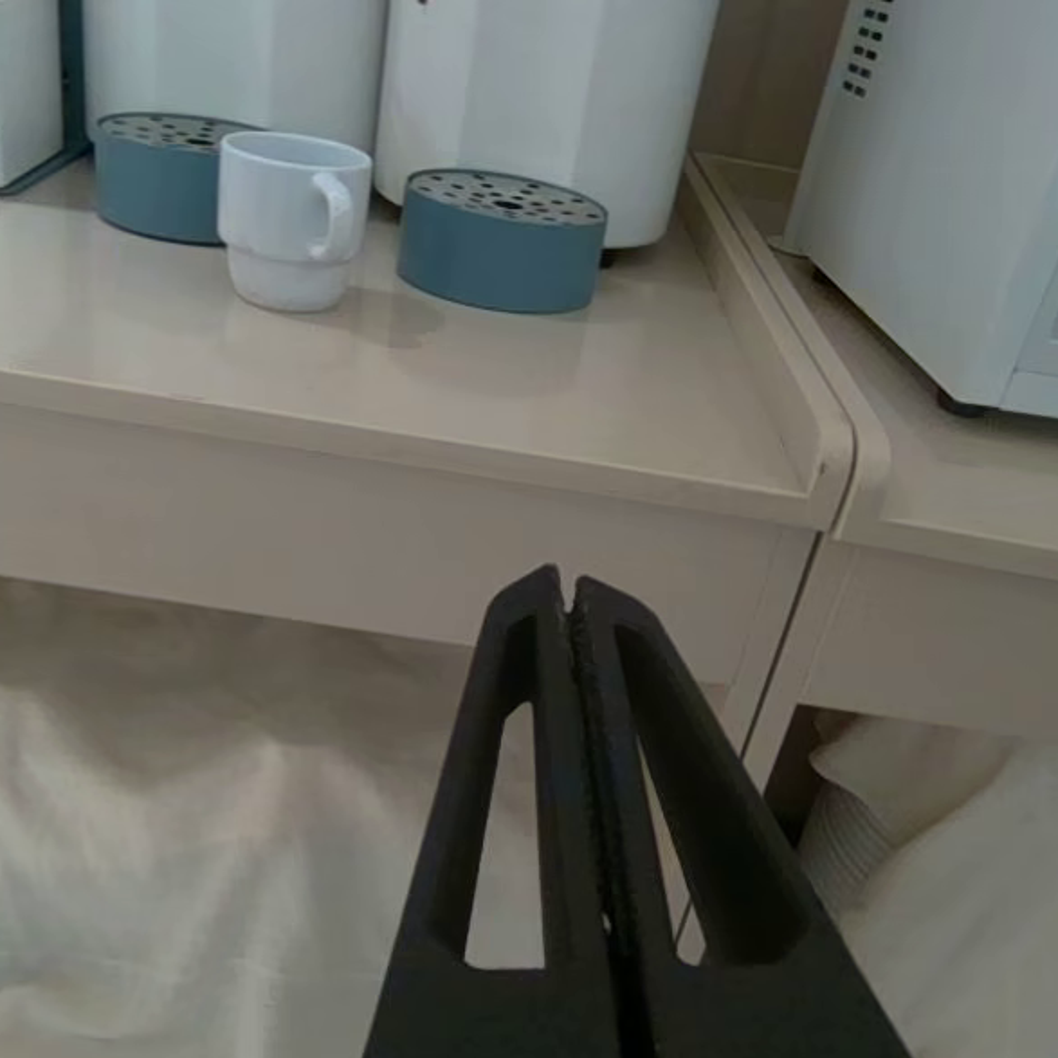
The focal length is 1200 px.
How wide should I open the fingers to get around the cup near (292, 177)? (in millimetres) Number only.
75
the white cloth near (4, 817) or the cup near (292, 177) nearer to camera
cup
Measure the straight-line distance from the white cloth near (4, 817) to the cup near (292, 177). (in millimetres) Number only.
445
